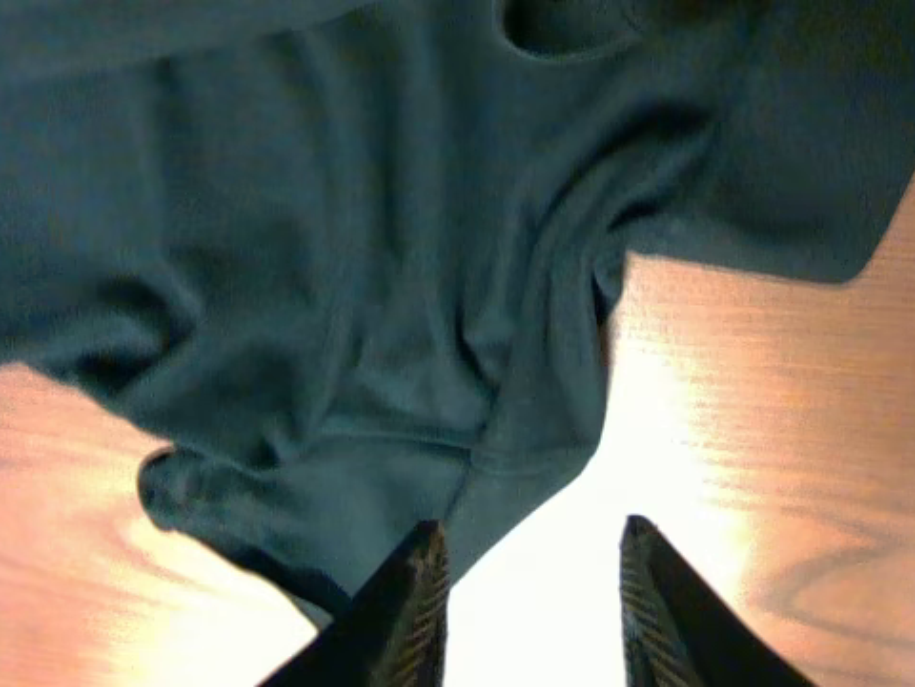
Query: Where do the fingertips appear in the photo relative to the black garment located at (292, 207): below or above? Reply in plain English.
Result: In the photo, the fingertips are below the black garment located at (292, 207).
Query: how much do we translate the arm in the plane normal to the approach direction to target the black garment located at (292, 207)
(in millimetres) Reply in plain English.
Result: You'd go 97 mm to the left and 17 mm up.
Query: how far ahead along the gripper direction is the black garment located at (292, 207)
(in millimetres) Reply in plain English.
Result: The black garment located at (292, 207) is 176 mm ahead.
